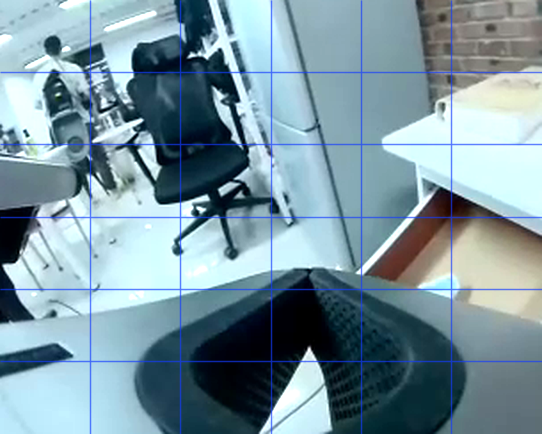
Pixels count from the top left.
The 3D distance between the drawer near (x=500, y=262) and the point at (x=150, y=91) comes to six feet.
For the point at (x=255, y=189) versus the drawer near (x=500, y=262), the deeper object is the point at (x=255, y=189).
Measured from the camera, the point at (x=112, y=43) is eleven feet away.
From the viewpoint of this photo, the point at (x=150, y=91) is five feet away.
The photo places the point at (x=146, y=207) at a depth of eight feet.
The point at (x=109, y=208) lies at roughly nine feet from the camera.
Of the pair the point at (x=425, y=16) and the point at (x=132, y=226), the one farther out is the point at (x=132, y=226).
